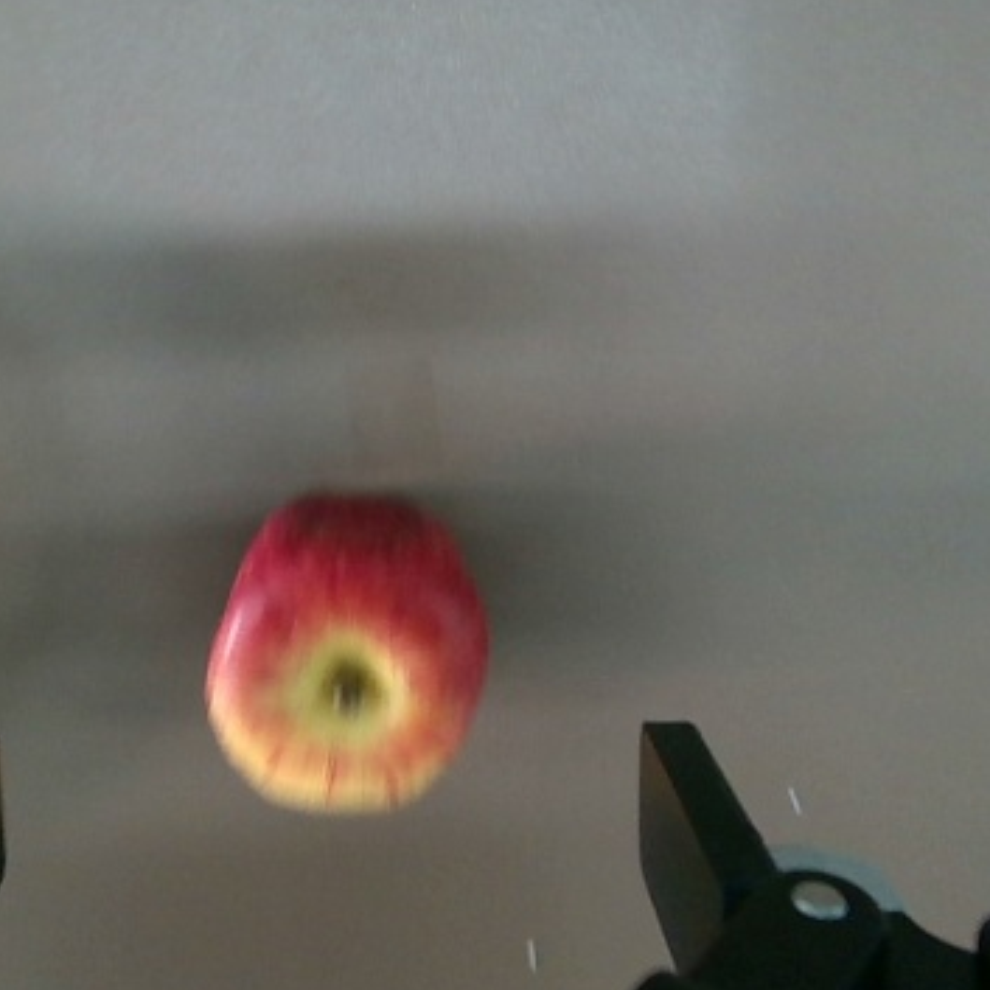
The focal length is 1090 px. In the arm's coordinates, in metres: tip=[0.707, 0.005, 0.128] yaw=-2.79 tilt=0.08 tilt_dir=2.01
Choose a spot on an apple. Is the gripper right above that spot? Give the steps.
Apple: at (346, 671)
Where the gripper would land: (348, 548)
Gap right in the image ≈ -0.001 m
Gap up in the image ≈ -0.025 m
Image right, in the arm's axes = (cos(yaw), sin(yaw)) = (cos(-2.79), sin(-2.79)) = (-0.939, -0.344)
Image up, in the arm's axes = (-sin(yaw), cos(yaw)) = (0.344, -0.939)
Move = gap right × image right + gap up × image up = -0.001 × (-0.939, -0.344) + (-0.025) × (0.344, -0.939) = (-0.008, 0.024) m
Target = tip + move = (0.707, 0.005) + (-0.008, 0.024) = (0.699, 0.029) m
Distance to move = √((-0.008)² + 0.024²) = 0.025 m
Lined up (within 0.02 m)? 0.025 ≥ 0.02, so no
